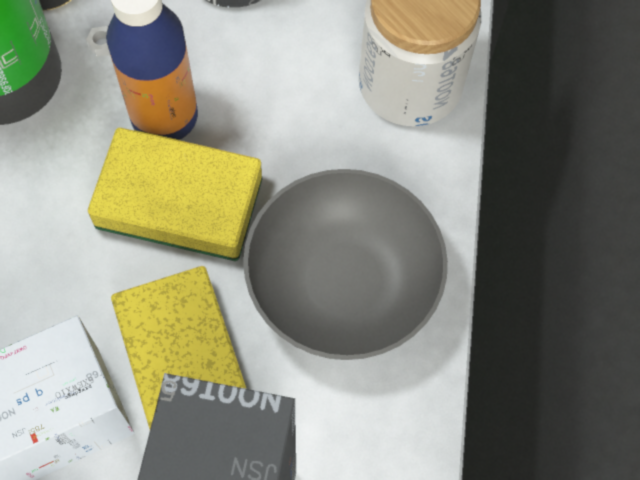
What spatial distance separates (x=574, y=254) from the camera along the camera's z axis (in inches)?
30.66

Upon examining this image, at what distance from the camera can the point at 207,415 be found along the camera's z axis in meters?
0.514

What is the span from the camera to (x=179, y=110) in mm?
756

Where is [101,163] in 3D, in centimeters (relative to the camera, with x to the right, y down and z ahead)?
(-15.8, -5.5, 78.4)

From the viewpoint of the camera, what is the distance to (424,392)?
72.4 cm

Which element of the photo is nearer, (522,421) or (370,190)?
(370,190)

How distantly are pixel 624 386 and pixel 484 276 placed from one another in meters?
0.670

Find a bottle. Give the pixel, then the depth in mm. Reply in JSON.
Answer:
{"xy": [152, 67], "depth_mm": 693}

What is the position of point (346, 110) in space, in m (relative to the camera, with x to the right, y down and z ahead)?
(0.020, -0.096, 0.803)

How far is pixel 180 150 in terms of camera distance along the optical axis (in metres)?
0.756

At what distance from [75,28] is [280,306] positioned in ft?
0.908

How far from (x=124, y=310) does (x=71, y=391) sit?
0.284 feet

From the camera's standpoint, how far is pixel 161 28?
2.229 feet

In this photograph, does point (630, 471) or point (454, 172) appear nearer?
point (630, 471)

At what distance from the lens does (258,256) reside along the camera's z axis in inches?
28.85

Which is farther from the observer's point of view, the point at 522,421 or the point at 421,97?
the point at 522,421

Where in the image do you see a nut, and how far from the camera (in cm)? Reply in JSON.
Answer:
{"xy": [96, 36], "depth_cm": 81.8}

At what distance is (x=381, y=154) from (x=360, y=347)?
0.153 meters

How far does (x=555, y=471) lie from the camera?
76.0cm
